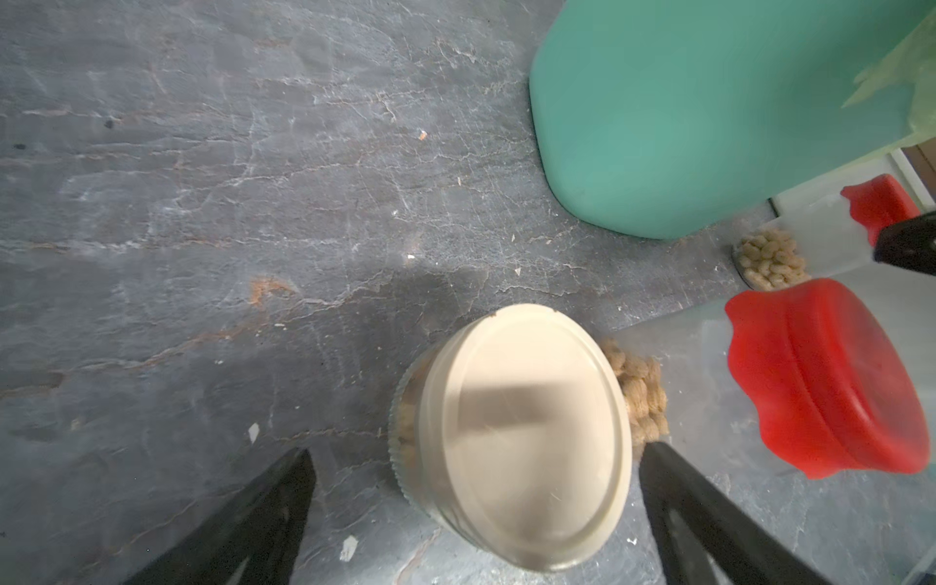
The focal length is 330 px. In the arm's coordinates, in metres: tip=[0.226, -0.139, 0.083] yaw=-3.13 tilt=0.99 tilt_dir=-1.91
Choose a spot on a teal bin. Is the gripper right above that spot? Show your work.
Teal bin: at (684, 127)
Going straight down, the gripper lands at: (472, 468)
Offset right in the image ~ 0.119 m
Offset up in the image ~ 0.158 m
Image right, in the arm's axes = (cos(yaw), sin(yaw)) = (cos(-3.13), sin(-3.13)) = (-1.000, -0.012)
Image up, in the arm's axes = (-sin(yaw), cos(yaw)) = (0.012, -1.000)
Move = offset right * image right + offset up * image up = 0.119 * (-1.000, -0.012) + 0.158 * (0.012, -1.000) = (-0.117, -0.159) m
Target = tip + move = (0.226, -0.139) + (-0.117, -0.159) = (0.109, -0.298) m
Distance to move = sqrt((-0.117)**2 + (-0.159)**2) = 0.197 m
Lined up (within 0.02 m)? 0.197 >= 0.02, so no
